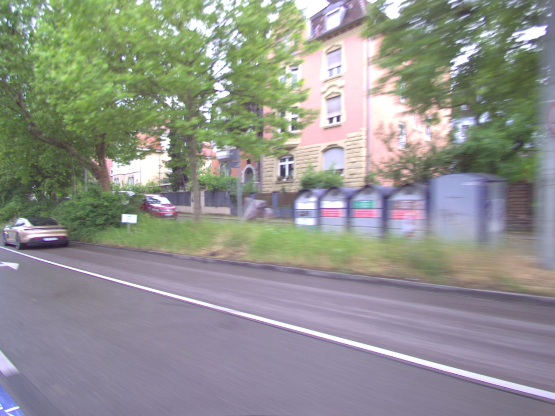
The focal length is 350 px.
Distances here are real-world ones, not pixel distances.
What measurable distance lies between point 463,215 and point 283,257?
407 centimetres

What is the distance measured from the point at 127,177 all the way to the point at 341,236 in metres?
50.1

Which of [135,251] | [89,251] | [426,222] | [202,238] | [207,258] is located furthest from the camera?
[89,251]

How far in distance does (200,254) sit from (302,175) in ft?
51.3

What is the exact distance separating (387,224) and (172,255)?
267 inches

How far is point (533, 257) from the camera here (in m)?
6.02

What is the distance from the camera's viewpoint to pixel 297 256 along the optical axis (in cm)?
849

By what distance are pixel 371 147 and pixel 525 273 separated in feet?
56.5

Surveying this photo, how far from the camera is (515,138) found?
1589 centimetres

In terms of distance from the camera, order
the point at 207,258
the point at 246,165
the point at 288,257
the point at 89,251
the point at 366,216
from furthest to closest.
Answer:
the point at 246,165
the point at 89,251
the point at 207,258
the point at 366,216
the point at 288,257

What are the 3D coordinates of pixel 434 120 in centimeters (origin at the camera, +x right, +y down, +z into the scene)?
(380, -208, 863)

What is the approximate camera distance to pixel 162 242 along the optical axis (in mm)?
12662

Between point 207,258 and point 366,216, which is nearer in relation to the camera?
point 366,216

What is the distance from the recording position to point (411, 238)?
7.53m

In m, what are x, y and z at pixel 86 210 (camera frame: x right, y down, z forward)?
(-9.46, 0.10, 16.65)

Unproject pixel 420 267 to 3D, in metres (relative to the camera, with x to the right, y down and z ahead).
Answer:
(2.69, 1.08, 6.68)

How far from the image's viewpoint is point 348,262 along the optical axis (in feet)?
24.7

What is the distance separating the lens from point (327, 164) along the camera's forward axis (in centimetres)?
2387

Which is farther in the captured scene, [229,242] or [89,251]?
[89,251]

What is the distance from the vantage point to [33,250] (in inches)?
557

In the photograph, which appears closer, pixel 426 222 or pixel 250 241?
pixel 426 222

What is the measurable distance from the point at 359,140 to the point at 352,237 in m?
15.3

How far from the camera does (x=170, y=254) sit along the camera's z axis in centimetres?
1134
